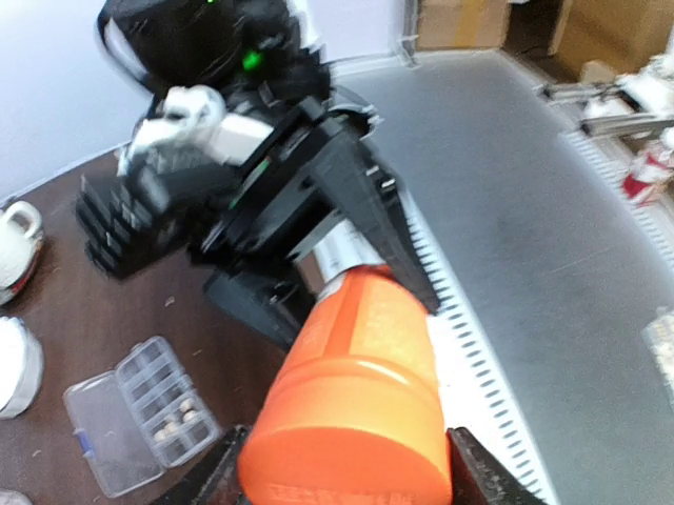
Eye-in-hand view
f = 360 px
Question: depth from camera for the orange bottle at x=350, y=428
A) 0.04 m
B) 0.06 m
Answer: B)

Question: what in-plane offset gets the end effector aligned with the orange bottle at x=350, y=428 in the wrist cam view
A) left 0.00 m, up 0.03 m
B) left 0.00 m, down 0.03 m
Answer: A)

